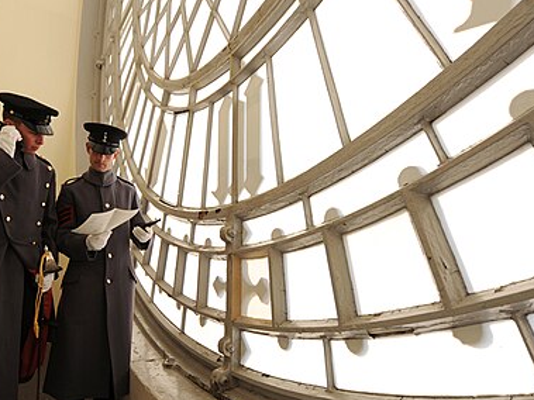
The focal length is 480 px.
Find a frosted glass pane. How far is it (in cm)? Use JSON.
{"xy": [438, 364], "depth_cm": 130.2}
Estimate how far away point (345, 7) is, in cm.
157.3
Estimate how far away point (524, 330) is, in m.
1.15
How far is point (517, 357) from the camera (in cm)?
116.8
